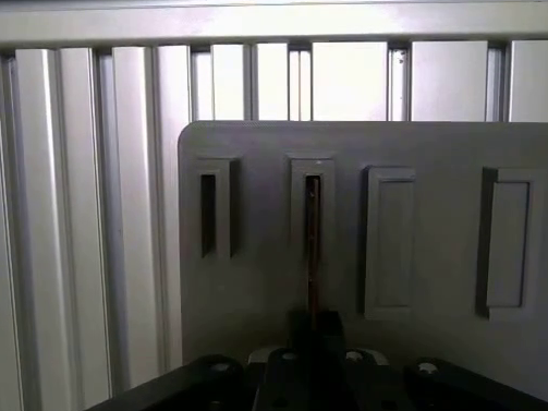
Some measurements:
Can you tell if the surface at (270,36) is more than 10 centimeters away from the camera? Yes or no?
Yes
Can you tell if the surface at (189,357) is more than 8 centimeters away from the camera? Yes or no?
Yes
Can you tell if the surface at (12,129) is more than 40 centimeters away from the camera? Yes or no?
No
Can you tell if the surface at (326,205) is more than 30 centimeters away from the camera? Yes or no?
No
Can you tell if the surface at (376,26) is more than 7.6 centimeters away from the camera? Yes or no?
Yes
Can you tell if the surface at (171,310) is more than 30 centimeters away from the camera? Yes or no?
No
